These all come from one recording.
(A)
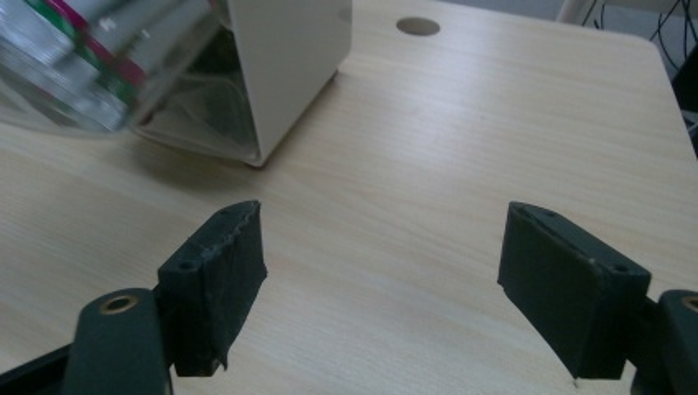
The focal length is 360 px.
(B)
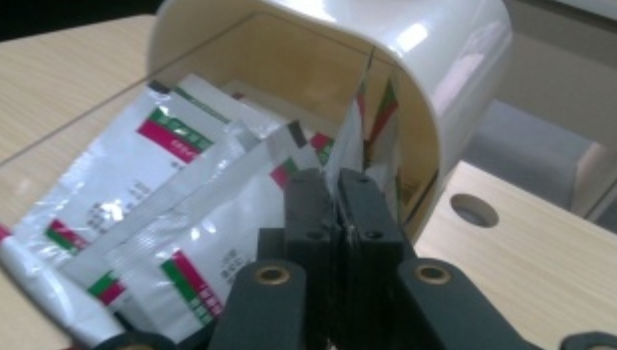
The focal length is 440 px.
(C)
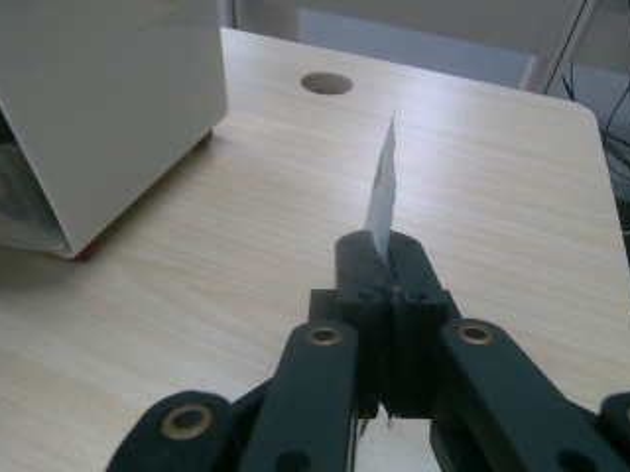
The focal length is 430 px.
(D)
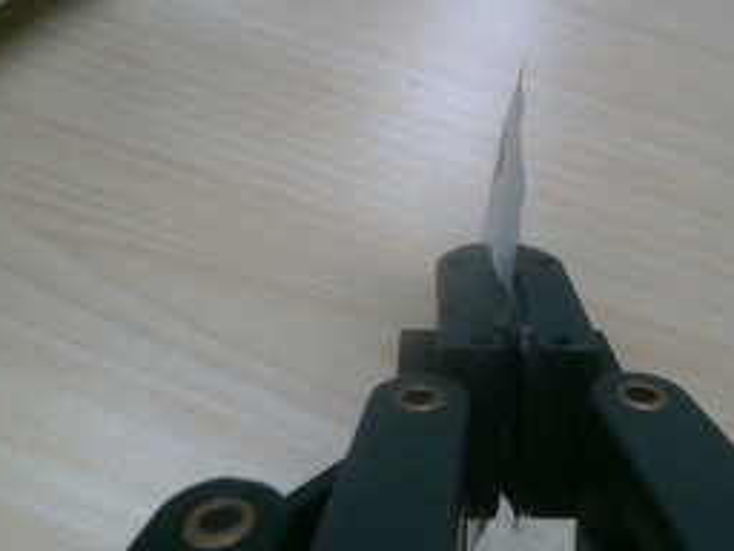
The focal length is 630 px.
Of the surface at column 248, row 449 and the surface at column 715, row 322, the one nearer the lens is the surface at column 248, row 449.
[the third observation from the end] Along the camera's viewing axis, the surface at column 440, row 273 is seventy-four millimetres out.
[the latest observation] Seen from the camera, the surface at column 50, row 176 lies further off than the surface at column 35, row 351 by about thirty-three millimetres.
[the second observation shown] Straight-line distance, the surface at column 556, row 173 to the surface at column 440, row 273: one thousand nine hundred fifteen millimetres.
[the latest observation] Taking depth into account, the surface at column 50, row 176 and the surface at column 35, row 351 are fifty-eight millimetres apart.
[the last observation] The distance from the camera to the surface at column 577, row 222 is one hundred ninety-four millimetres.
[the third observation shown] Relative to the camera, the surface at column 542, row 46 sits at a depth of one thousand two hundred fifty-six millimetres.
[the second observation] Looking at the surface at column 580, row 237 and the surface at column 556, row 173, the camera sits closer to the surface at column 580, row 237.
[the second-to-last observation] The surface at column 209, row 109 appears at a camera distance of two hundred eighty-four millimetres.
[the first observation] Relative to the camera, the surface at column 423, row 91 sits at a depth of three hundred ten millimetres.
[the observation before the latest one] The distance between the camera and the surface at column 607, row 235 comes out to two hundred sixty-four millimetres.
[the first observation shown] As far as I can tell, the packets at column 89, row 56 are one hundred nine millimetres from the camera.
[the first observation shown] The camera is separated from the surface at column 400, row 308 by one hundred eighty-three millimetres.
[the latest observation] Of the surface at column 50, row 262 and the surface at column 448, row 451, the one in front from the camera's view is the surface at column 448, row 451.
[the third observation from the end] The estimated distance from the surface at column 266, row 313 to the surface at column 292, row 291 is six millimetres.
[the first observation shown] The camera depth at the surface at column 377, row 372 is one hundred sixty-three millimetres.
